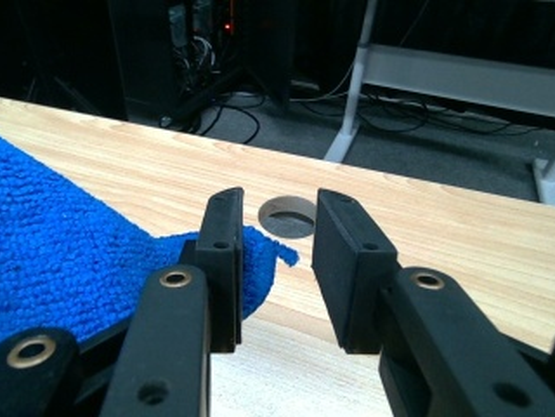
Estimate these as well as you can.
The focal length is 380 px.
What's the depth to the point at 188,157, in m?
Around 0.35 meters.

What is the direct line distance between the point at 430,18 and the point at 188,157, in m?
Around 1.63 meters, point to point.

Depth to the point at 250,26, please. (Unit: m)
Looks like 1.73 meters.

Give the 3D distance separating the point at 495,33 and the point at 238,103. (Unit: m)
My estimate is 1.11 meters.

